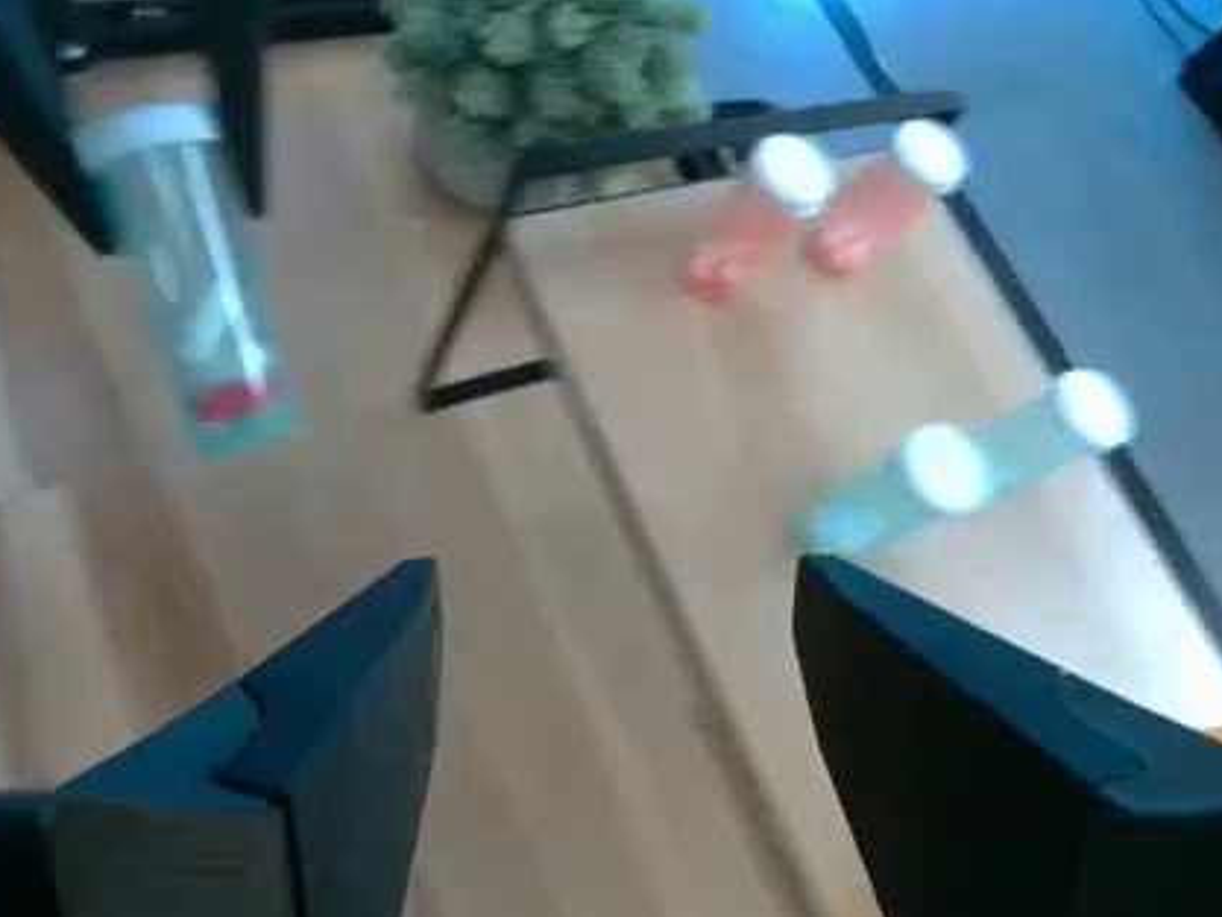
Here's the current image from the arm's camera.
> Would you mind estimating how wide the pink bottle located at (912, 177) is (meters)? Round it.
About 0.03m
> Check the length of the pink bottle located at (912, 177). Use meters. Round it.
About 0.07m
